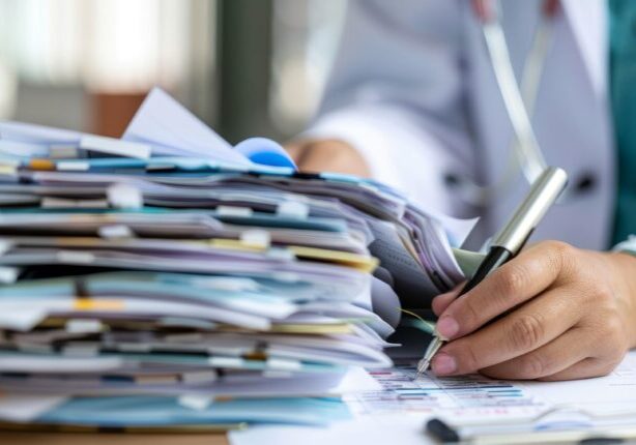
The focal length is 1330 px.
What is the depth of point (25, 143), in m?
0.63
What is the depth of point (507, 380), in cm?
67.0
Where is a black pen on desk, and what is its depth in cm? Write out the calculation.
Location: (511, 239)
Endpoints: (417, 374), (560, 169)
Size in the image = √((560 - 417)² + (374 - 169)²) = 250 px
Actual size ≈ 13.0 cm
Depth = focal length · actual size / size in the image = 1330 · 13.0 / 250 = 69.2 cm
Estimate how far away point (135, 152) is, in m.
0.61
